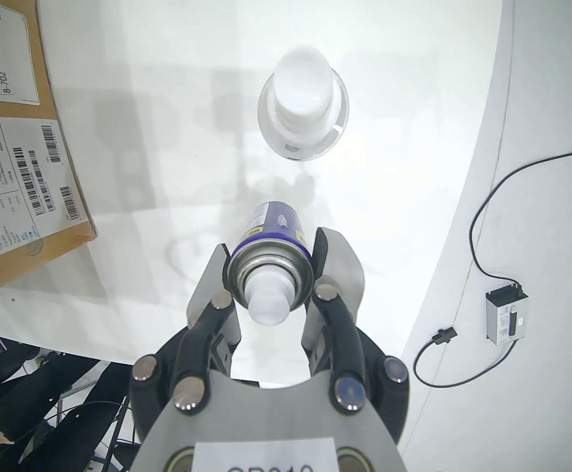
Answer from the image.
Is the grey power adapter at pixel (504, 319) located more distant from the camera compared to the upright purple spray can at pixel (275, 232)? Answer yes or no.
Yes
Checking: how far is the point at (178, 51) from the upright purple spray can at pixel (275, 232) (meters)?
roughly 0.17 meters
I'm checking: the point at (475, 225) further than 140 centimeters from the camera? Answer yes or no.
No
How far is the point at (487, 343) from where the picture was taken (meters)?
Approximately 0.82 meters.
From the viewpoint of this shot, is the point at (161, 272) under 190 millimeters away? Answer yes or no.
No
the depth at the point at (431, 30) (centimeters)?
14 centimeters or so.
